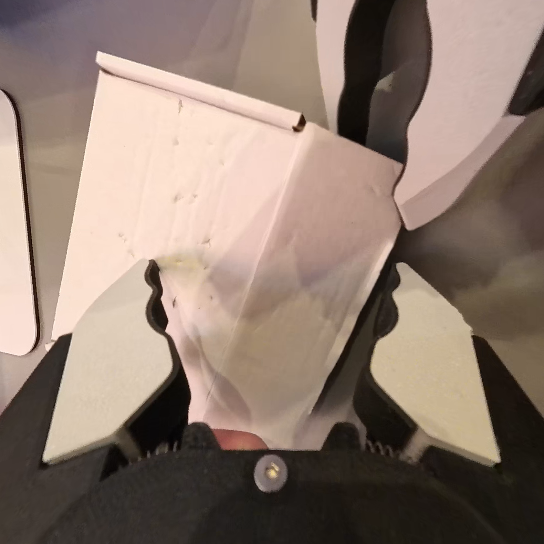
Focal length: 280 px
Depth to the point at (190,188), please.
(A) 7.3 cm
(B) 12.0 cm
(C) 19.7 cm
(B) 12.0 cm
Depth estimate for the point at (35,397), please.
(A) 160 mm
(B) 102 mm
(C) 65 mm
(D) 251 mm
(C) 65 mm
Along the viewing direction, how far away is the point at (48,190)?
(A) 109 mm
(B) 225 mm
(B) 225 mm
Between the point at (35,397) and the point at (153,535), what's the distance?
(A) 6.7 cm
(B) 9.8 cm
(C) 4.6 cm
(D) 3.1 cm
(C) 4.6 cm
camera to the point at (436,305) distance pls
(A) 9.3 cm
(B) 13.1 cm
(A) 9.3 cm
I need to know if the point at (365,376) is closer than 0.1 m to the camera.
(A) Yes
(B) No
(A) Yes
